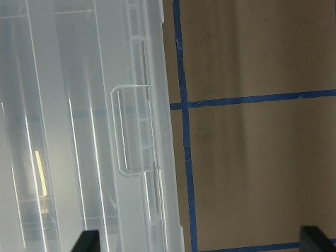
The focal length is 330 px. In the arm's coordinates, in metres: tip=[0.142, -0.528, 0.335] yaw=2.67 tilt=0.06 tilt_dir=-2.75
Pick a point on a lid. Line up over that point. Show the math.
Lid: pixel (52, 125)
Going straight down, the gripper lands at: (175, 141)
Offset right in the picture ~ -0.173 m
Offset up in the picture ~ 0.033 m
Picture right, in the arm's axes = (cos(yaw), sin(yaw)) = (cos(2.67), sin(2.67)) = (-0.891, 0.454)
Picture up, in the arm's axes = (-sin(yaw), cos(yaw)) = (-0.454, -0.891)
Move = offset right * picture right + offset up * picture up = -0.173 * (-0.891, 0.454) + 0.033 * (-0.454, -0.891) = (0.139, -0.108) m
New position = tip + move = (0.142, -0.528) + (0.139, -0.108) = (0.281, -0.636) m
Distance to move = sqrt(0.139**2 + (-0.108)**2) = 0.176 m
Lined up to begin with (within 0.02 m)? 0.176 >= 0.02, so no
